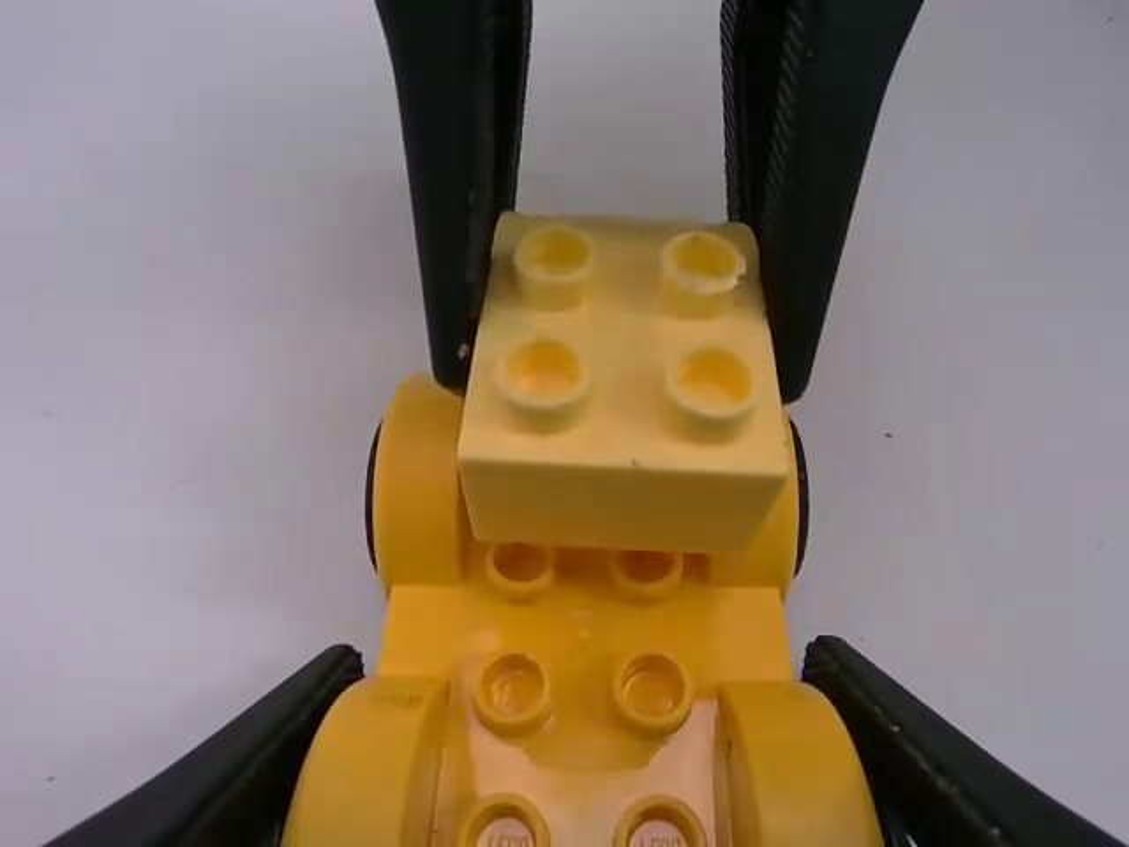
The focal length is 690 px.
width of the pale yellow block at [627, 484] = 3.2 cm
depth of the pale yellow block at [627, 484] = 6.9 cm
